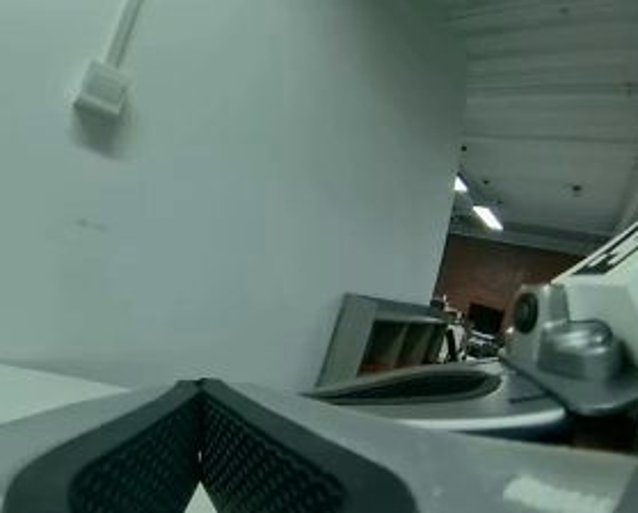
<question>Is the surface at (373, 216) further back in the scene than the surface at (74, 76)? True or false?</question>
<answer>True.</answer>
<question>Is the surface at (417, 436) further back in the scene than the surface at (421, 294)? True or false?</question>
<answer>False.</answer>
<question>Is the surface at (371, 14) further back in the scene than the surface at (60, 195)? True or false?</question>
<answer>True.</answer>
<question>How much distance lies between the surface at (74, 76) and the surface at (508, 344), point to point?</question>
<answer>About 74 cm.</answer>
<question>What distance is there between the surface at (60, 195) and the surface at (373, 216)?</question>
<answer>About 114 cm.</answer>
